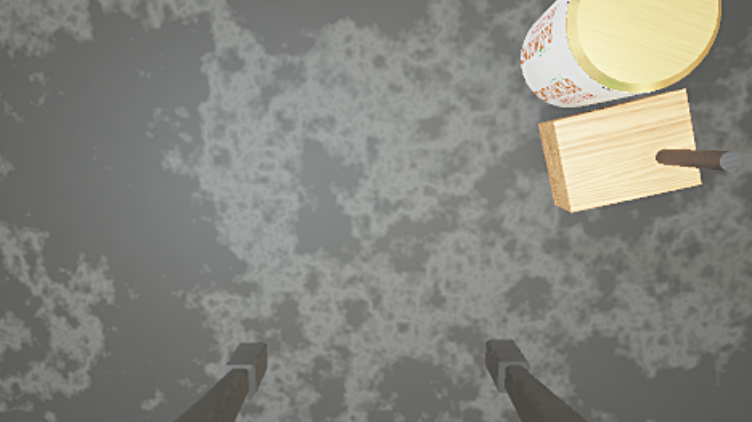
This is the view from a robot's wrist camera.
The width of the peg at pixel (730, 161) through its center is 0.011 metres.
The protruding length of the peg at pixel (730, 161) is 0.064 metres.
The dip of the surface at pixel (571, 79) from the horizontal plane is 90 degrees.
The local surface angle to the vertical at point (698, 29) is 90 degrees.
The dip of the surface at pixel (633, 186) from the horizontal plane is 0 degrees.
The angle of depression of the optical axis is 79 degrees.
